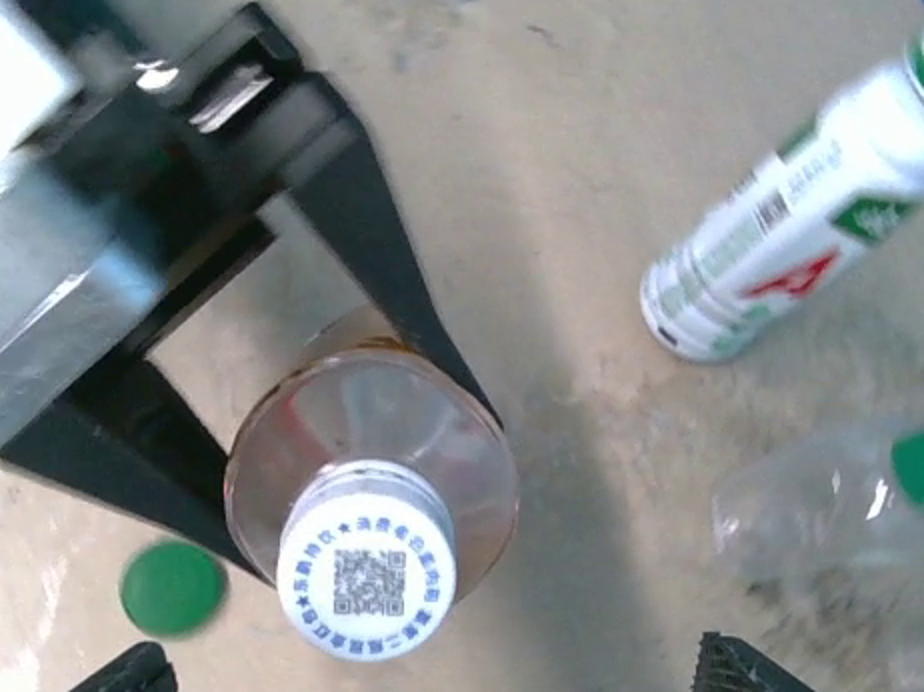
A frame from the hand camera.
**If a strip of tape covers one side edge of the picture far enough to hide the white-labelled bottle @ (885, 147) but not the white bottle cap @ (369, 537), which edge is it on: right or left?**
right

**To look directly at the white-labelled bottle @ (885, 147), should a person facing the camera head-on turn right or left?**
left

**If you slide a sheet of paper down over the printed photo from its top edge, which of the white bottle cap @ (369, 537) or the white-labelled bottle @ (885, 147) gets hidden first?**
the white-labelled bottle

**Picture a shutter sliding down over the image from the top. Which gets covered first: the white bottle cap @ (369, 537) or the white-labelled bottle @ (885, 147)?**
the white-labelled bottle

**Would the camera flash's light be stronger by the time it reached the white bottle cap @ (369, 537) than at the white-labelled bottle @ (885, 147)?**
yes

